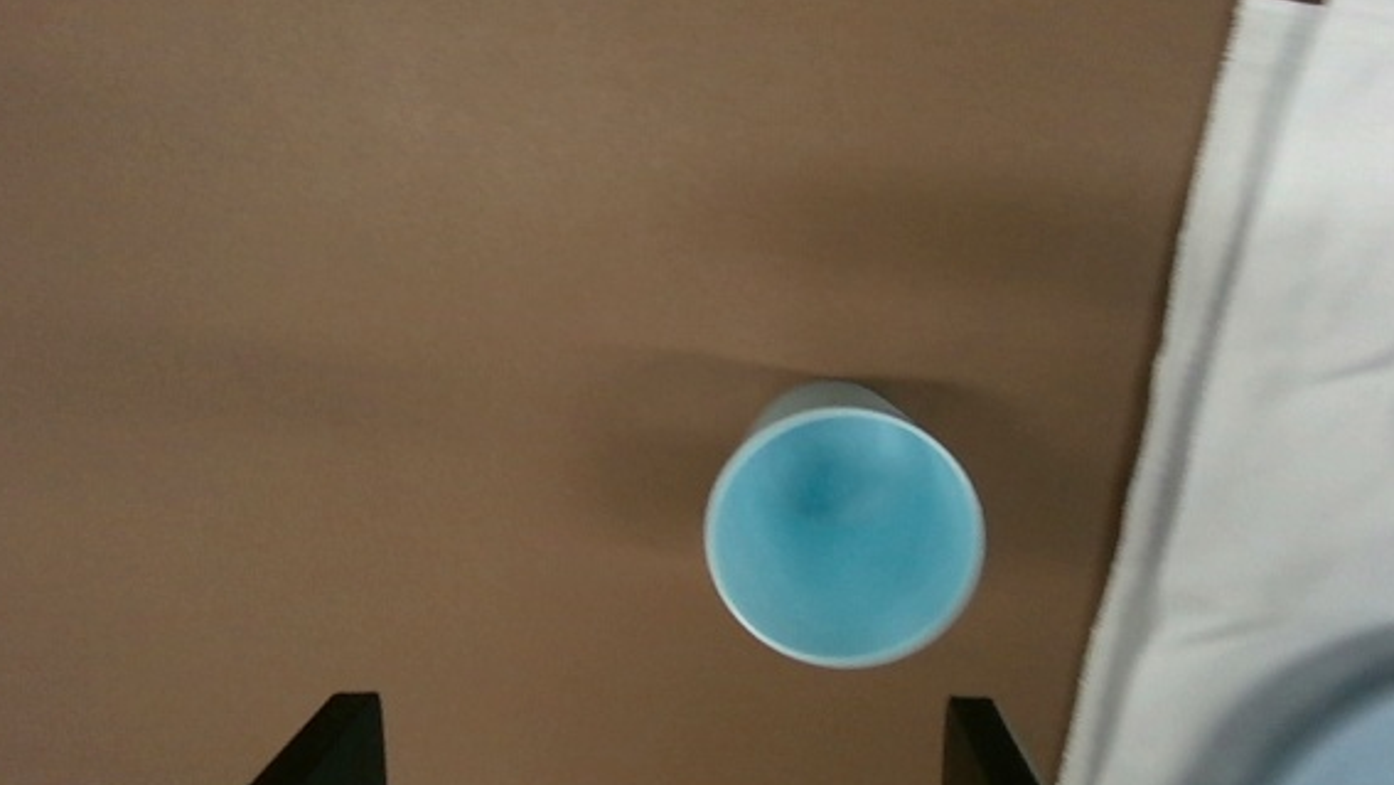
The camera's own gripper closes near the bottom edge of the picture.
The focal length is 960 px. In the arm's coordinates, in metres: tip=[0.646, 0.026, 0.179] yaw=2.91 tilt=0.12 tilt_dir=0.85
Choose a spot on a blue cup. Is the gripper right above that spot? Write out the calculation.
Blue cup: at (844, 520)
Spot straight below the gripper: (711, 520)
Gap right in the image: about 0.044 m
Gap up in the image: about -0.021 m
Image right, in the arm's axes = (cos(yaw), sin(yaw)) = (cos(2.91), sin(2.91)) = (-0.973, 0.230)
Image up, in the arm's axes = (-sin(yaw), cos(yaw)) = (-0.230, -0.973)
Move = gap right * image right + gap up * image up = 0.044 * (-0.973, 0.230) + (-0.021) * (-0.230, -0.973) = (-0.038, 0.031) m
Target = tip + move = (0.646, 0.026) + (-0.038, 0.031) = (0.608, 0.057) m
Distance to move = sqrt((-0.038)^2 + 0.031^2) = 0.049 m
Lined up (within 0.02 m)? 0.049 >= 0.02, so no
